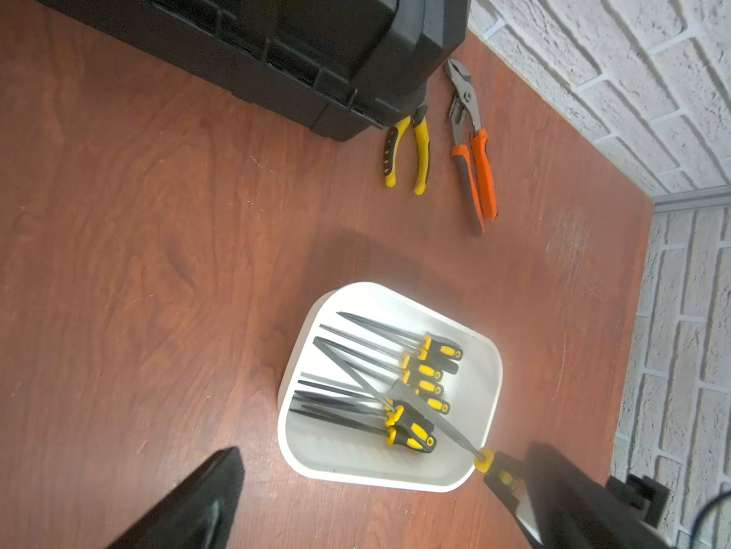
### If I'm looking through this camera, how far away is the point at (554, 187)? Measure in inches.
approximately 19.6 inches

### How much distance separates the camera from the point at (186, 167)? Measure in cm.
approximately 27.4 centimeters

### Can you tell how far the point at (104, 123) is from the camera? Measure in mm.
approximately 251 millimeters

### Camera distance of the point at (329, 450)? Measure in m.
approximately 0.301 meters

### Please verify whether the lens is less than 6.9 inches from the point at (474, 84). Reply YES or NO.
NO

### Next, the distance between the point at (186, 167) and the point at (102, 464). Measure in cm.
approximately 23.4 centimeters

